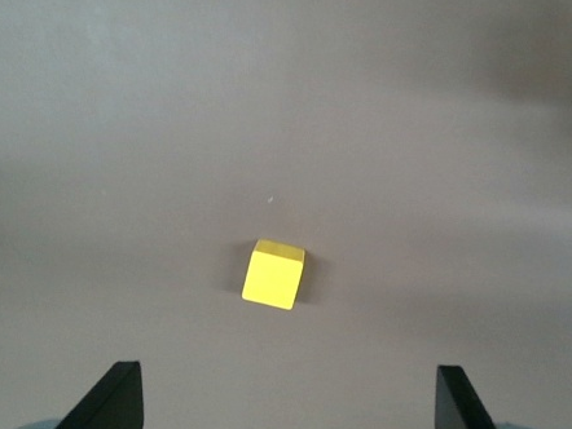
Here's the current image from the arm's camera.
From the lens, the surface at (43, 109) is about 52.8 centimeters away.
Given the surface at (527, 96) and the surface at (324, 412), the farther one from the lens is the surface at (324, 412).
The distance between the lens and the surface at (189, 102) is 51.2 centimeters.
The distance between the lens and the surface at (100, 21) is 50.6 centimeters.
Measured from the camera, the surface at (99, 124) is 52.6 centimeters away.
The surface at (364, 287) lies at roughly 52.9 centimeters from the camera.
